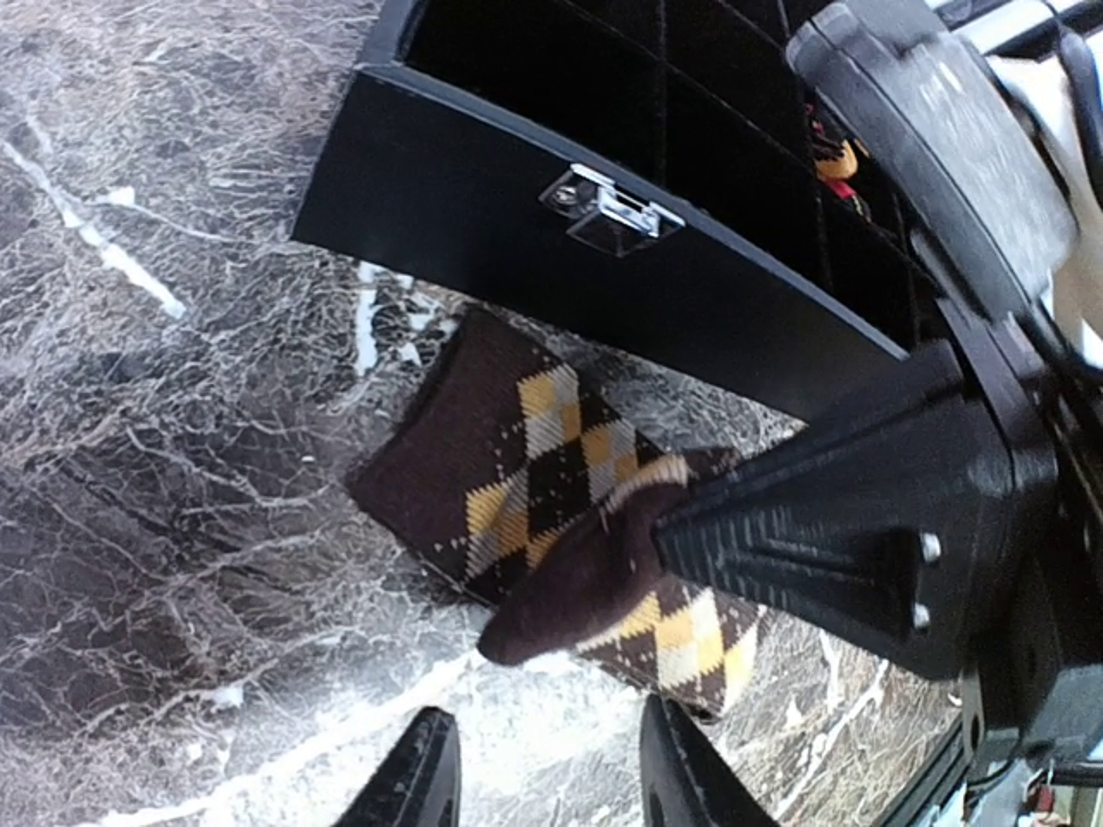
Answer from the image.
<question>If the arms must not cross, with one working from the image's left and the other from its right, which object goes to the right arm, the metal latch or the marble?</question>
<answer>The metal latch</answer>
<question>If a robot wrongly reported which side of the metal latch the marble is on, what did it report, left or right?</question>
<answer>Right</answer>
